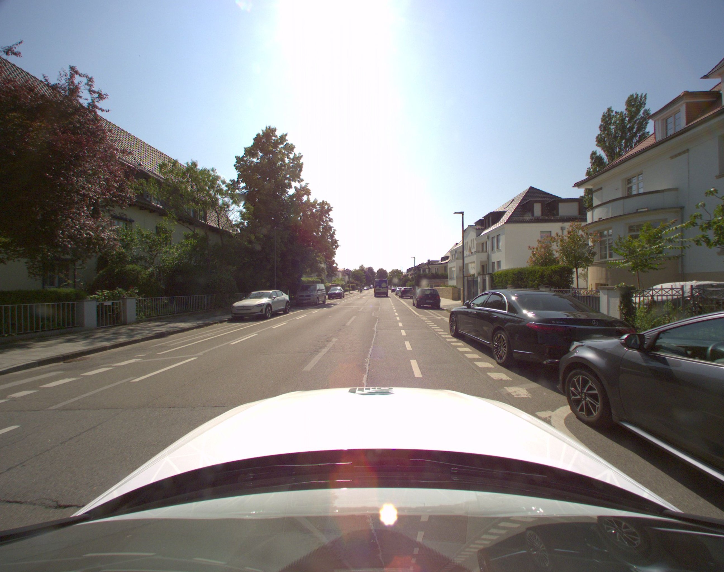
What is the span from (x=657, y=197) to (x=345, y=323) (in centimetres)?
1629

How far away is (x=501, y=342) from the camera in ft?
17.3

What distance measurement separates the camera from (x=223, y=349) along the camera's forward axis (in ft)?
22.3

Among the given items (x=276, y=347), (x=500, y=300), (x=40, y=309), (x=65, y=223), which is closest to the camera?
(x=500, y=300)

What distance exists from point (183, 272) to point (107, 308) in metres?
4.01

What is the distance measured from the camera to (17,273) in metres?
12.5

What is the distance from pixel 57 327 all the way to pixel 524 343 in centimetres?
1416

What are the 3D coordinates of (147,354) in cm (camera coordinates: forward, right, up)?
(644, -523, -165)

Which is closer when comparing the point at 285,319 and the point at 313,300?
the point at 285,319

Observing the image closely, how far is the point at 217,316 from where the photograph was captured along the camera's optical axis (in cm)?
1440

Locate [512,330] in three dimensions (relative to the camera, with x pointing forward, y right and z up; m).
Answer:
(4.97, 2.67, -0.84)

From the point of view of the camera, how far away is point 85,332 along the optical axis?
918cm

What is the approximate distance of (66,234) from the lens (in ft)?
25.2

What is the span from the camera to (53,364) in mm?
6116

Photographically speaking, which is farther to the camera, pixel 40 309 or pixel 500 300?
pixel 40 309

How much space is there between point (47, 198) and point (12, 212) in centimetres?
70

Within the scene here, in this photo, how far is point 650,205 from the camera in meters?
13.4

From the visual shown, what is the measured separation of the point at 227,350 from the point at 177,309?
10248 millimetres

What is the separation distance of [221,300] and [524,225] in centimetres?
2939

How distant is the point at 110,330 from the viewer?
9.59m

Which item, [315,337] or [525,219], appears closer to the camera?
[315,337]

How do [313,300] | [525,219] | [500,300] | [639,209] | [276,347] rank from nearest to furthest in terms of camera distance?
[500,300] < [276,347] < [639,209] < [313,300] < [525,219]

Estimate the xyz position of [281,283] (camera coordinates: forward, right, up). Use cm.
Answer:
(2960, -931, 6)
